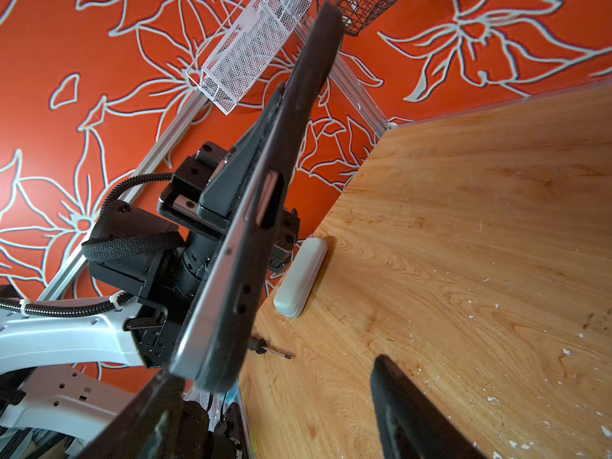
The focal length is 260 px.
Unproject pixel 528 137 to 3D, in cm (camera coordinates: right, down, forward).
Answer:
(32.8, -12.7, 41.6)

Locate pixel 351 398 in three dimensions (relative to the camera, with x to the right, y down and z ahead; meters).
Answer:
(0.061, 0.220, 0.372)

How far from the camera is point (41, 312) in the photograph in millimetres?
241

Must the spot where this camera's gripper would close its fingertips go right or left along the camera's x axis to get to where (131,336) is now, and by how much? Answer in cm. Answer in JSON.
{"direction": "left", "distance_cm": 16.9}

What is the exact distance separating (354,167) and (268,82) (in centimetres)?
33.6

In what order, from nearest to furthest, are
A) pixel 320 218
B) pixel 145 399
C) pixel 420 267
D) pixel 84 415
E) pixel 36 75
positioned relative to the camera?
pixel 145 399
pixel 84 415
pixel 420 267
pixel 36 75
pixel 320 218

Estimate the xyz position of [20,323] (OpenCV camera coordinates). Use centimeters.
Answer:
(-29.9, 9.3, 24.0)

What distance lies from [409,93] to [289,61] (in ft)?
1.019

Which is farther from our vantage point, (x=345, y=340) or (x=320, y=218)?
(x=320, y=218)

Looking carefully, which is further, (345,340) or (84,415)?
(345,340)

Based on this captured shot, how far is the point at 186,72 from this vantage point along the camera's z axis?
1.872 feet

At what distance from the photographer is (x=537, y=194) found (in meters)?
0.360

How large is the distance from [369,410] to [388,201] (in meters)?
0.363

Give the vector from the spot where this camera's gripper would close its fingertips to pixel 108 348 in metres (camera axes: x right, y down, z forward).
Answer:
(-0.200, 0.069, 0.158)

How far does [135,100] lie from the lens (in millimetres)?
540

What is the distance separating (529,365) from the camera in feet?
0.888

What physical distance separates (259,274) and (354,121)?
782 mm

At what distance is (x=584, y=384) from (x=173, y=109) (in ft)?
2.448

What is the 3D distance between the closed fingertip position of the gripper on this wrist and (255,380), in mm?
514

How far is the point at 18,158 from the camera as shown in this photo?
47.2 cm

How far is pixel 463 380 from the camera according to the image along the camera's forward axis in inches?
11.74

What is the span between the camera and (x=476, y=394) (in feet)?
0.930

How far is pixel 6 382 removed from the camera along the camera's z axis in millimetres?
257

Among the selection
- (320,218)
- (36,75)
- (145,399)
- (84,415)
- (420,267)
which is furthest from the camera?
(320,218)

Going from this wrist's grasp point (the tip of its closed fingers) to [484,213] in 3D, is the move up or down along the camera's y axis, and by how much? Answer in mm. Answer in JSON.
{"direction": "up", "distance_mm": 70}

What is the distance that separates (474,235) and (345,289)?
0.223m

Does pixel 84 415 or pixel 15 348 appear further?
pixel 84 415
